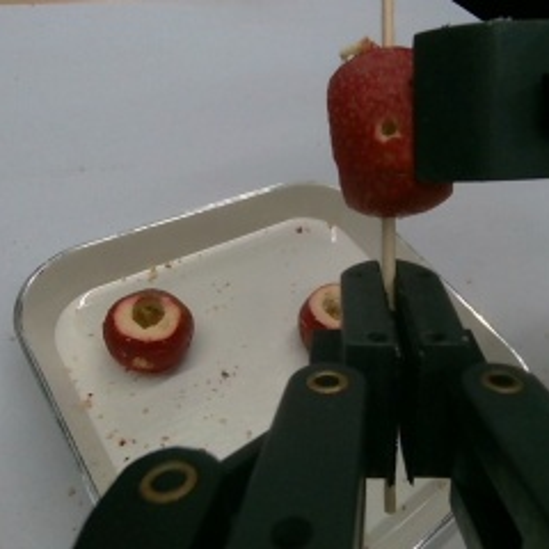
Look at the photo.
If something struck the red fruit at (147, 325) on its right as seen in the photo, would the red fruit at (147, 325) move toward the middle or the edge of the frame? Format: JSON

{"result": "the edge"}

If the photo were flipped vertically, which side would the red fruit at (147, 325) be on, right or left? Format: JSON

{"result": "left"}

